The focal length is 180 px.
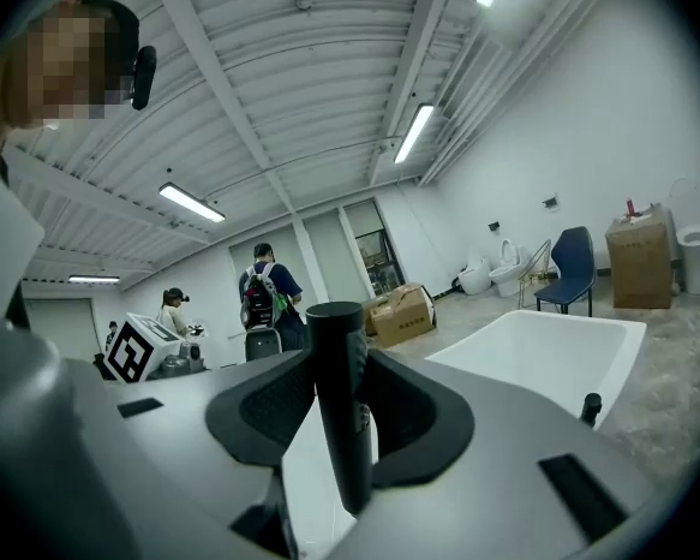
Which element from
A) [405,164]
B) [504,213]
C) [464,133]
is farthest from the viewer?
[405,164]

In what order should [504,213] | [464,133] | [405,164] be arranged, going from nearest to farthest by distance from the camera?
[464,133]
[504,213]
[405,164]

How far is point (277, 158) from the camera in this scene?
200.8cm

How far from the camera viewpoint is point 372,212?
3.827 metres

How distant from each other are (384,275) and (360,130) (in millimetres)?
2783

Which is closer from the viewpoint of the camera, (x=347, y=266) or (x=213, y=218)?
(x=213, y=218)

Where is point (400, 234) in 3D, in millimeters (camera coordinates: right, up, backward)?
(1067, 938, -3666)

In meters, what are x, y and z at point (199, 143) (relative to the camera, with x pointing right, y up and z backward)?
(-1.564, 1.396, -1.228)

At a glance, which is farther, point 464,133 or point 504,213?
point 504,213

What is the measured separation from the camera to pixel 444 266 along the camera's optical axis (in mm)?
3671

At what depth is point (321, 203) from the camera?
11.963ft

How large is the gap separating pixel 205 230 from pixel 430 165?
4893 mm

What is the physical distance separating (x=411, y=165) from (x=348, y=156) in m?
1.566

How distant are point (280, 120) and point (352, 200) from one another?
7.789ft

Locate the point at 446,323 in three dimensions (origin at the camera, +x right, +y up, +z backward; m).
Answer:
(1.360, -0.635, -2.402)

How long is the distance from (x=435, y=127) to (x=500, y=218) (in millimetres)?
1845

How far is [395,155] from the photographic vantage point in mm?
2425

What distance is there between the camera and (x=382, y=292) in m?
3.875

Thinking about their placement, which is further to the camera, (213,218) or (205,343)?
(205,343)

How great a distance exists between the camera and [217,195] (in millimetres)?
2181

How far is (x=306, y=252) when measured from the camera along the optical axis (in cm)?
366.7

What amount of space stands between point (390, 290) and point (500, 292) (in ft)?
6.855

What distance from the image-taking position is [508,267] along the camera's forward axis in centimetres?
224.8
